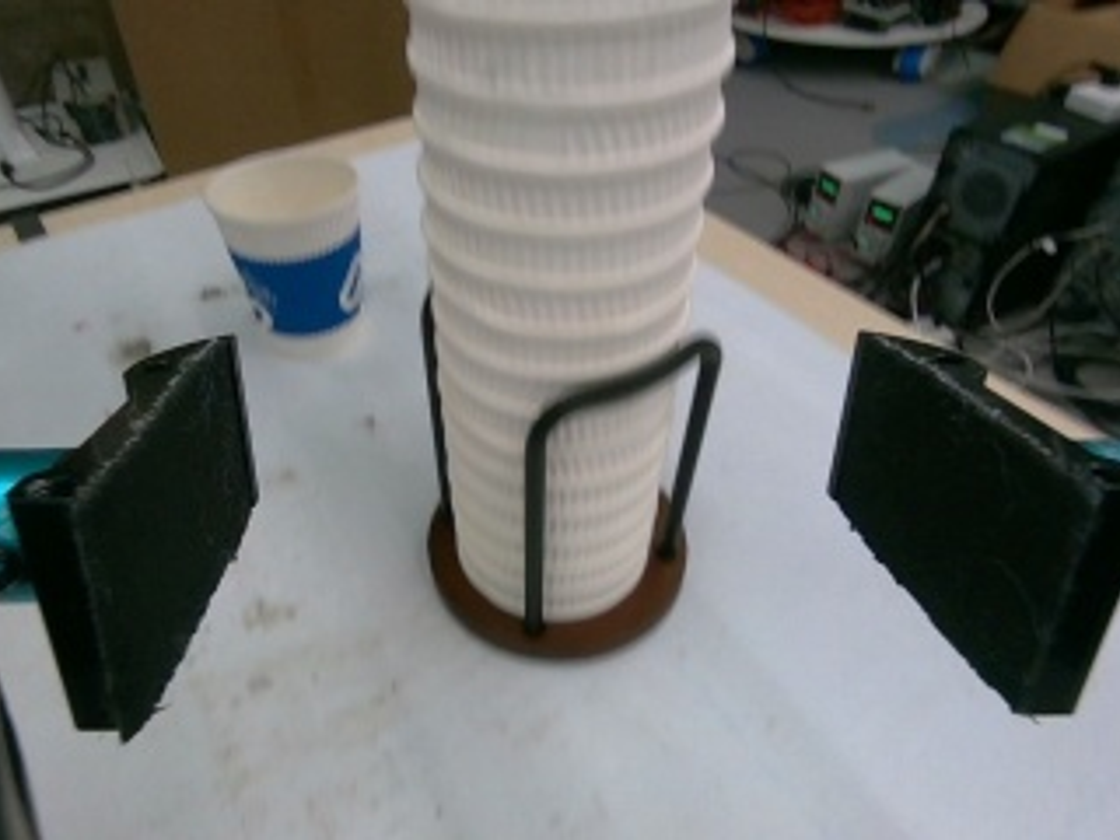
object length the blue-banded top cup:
102 mm
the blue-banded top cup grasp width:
63 mm
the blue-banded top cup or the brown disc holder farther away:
the blue-banded top cup
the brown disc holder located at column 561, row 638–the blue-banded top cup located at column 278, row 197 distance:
277 mm
